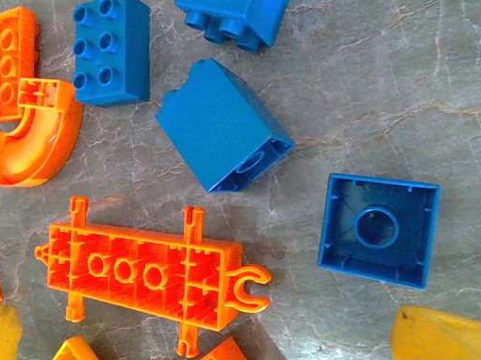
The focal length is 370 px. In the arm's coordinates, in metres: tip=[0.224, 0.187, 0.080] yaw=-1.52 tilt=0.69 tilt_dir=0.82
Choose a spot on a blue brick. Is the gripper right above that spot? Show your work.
Blue brick: pixel (378, 231)
Going straight down, the gripper lands at: (286, 274)
Gap right in the image ≈ 0.036 m
Gap up in the image ≈ 0.021 m
Image right, in the arm's axes = (cos(yaw), sin(yaw)) = (cos(-1.52), sin(-1.52)) = (0.051, -0.999)
Image up, in the arm's axes = (-sin(yaw), cos(yaw)) = (0.999, 0.051)
Move = gap right × image right + gap up × image up = 0.036 × (0.051, -0.999) + 0.021 × (0.999, 0.051) = (0.023, -0.035) m
New position = tip + move = (0.224, 0.187) + (0.023, -0.035) = (0.247, 0.152) m
Distance to move = √(0.023² + (-0.035)²) = 0.042 m
Lined up (within 0.02 m)? 0.042 ≥ 0.02, so no
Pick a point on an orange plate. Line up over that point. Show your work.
Orange plate: pixel (186, 278)
Going straight down, the gripper lands at: (286, 274)
Gap right in the image ≈ -0.033 m
Gap up in the image ≈ 0.000 m
Image right, in the arm's axes = (cos(yaw), sin(yaw)) = (cos(-1.52), sin(-1.52)) = (0.051, -0.999)
Image up, in the arm's axes = (-sin(yaw), cos(yaw)) = (0.999, 0.051)
Move = gap right × image right + gap up × image up = -0.033 × (0.051, -0.999) + 0.000 × (0.999, 0.051) = (-0.002, 0.033) m
New position = tip + move = (0.224, 0.187) + (-0.002, 0.033) = (0.222, 0.220) m
Distance to move = √((-0.002)² + 0.033²) = 0.033 m
Lined up already (within 0.02 m)? 0.033 ≥ 0.02, so no
